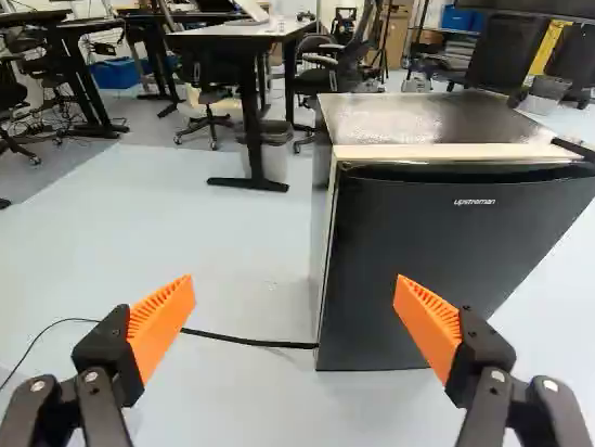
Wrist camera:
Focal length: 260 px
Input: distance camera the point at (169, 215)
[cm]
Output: Looks like 156.7 cm.
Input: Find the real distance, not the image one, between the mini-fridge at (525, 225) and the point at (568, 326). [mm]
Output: Looks like 942 mm.
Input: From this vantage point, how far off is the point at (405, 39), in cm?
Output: Estimated at 430.8 cm.
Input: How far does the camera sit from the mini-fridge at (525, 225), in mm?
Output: Roughly 470 mm from the viewpoint.
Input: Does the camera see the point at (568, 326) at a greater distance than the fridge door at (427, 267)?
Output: yes
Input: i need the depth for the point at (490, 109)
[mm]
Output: Close to 600 mm.
